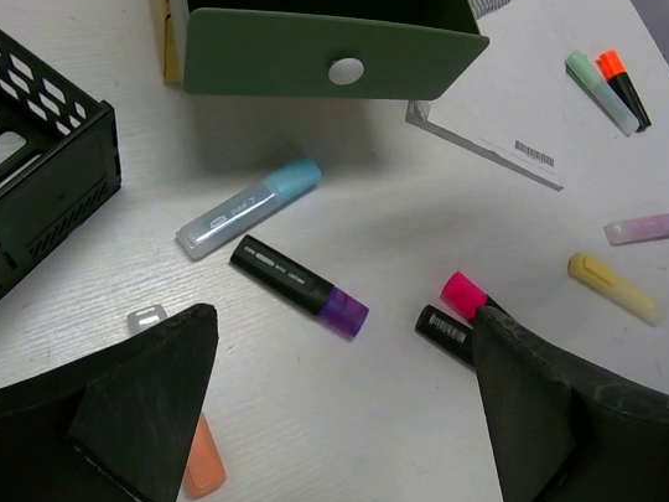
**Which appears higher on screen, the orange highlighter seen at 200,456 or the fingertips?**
the fingertips

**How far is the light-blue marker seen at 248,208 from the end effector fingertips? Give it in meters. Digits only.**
0.217

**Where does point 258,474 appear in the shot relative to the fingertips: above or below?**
below

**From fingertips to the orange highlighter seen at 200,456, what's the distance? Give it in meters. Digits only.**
0.190

